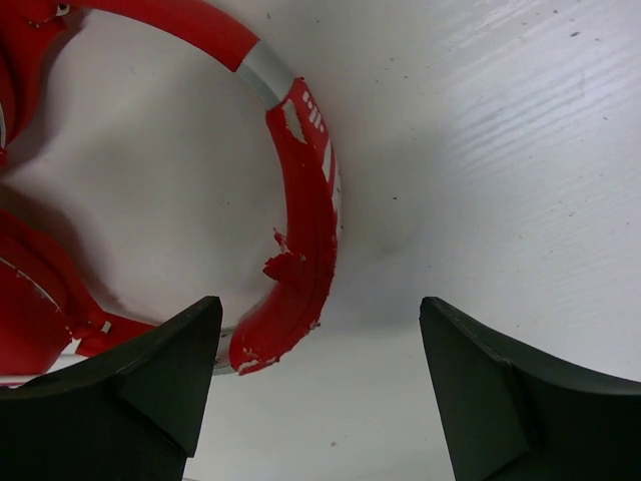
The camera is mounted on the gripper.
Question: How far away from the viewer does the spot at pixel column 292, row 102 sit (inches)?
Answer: approximately 4.6 inches

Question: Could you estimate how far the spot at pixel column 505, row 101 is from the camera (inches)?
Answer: approximately 4.9 inches

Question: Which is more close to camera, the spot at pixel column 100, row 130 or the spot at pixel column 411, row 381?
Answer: the spot at pixel column 100, row 130

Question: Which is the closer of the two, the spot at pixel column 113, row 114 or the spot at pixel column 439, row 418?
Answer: the spot at pixel column 113, row 114

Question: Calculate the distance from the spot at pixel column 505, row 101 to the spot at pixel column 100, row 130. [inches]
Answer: approximately 5.5 inches

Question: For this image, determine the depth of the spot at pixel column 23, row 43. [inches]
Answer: approximately 4.7 inches

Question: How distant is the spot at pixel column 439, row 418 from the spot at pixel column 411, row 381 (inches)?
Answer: approximately 1.7 inches

